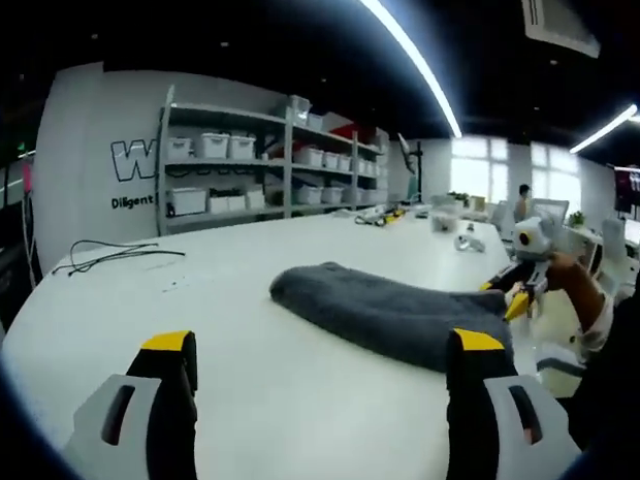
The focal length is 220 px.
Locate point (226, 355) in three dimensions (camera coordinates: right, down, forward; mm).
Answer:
(-111, 137, 216)

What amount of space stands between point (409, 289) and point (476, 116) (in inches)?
233.40

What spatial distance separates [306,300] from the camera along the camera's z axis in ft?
1.04

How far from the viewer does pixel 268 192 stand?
335.7 cm

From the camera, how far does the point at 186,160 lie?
1.75m

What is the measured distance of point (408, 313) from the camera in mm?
271

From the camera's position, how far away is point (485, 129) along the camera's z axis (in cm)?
422.7

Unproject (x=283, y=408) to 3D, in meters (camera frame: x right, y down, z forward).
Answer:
(-0.034, 0.153, 0.154)

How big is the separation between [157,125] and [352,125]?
4.31m

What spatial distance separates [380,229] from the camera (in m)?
1.04

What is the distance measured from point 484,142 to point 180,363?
7010mm

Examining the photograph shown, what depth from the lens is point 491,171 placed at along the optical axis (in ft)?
14.57

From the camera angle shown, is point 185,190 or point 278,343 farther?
point 185,190

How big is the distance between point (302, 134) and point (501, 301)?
3505mm

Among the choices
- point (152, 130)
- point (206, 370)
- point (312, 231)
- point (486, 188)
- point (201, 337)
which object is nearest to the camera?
point (206, 370)

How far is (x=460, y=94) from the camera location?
9.740 ft

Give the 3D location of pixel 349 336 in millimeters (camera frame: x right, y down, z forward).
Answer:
(37, 122, 259)

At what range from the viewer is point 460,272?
1.562ft

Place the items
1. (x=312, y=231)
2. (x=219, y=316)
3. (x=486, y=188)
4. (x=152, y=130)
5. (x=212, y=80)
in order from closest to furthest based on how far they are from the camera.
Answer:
1. (x=219, y=316)
2. (x=312, y=231)
3. (x=152, y=130)
4. (x=212, y=80)
5. (x=486, y=188)

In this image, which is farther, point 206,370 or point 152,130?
point 152,130

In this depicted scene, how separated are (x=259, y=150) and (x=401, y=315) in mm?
3420

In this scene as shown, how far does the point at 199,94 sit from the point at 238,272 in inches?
120.98

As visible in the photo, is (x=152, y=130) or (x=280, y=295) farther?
(x=152, y=130)
